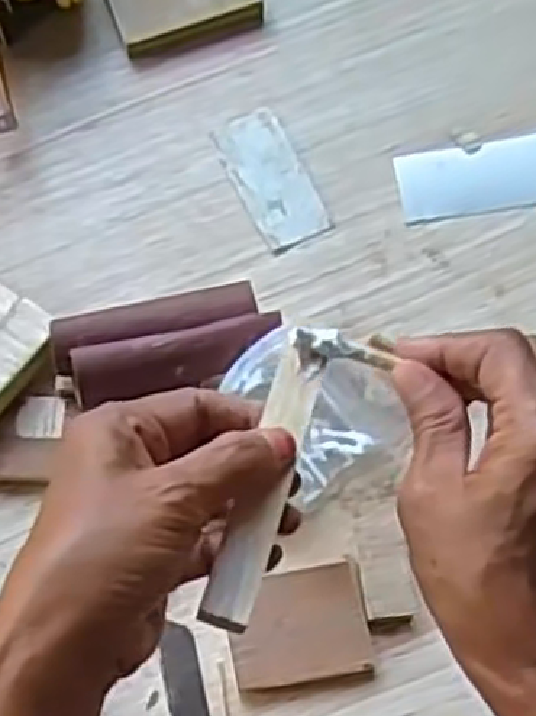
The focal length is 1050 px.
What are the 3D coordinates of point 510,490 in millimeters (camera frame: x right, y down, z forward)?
(73, 40, 320)

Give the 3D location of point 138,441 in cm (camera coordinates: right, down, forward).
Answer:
(-4.2, 2.7, 33.7)

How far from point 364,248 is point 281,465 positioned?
0.24 m

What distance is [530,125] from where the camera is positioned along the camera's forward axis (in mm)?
593

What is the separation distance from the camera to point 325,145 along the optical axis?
0.59m

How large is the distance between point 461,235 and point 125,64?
211mm

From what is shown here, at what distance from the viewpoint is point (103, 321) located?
506 mm

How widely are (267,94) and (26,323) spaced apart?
0.622 feet

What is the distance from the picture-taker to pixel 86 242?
565 mm

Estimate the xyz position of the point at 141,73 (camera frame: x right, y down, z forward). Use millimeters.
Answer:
(-72, -158, 607)

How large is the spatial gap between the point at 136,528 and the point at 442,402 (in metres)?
0.12

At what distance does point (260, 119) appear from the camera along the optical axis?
1.938ft

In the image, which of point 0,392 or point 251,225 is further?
point 251,225

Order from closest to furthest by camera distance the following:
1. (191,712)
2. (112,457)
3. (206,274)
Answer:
(112,457), (191,712), (206,274)

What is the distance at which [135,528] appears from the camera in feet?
1.00

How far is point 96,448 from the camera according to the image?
1.069ft

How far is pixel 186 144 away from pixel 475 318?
18.3 centimetres

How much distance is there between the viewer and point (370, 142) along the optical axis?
0.59 m

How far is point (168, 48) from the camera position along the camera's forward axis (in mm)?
610

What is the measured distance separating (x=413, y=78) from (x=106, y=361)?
24.5cm

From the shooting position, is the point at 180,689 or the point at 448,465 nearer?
the point at 448,465

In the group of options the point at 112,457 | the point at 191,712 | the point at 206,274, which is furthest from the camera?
the point at 206,274

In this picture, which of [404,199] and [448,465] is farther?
[404,199]
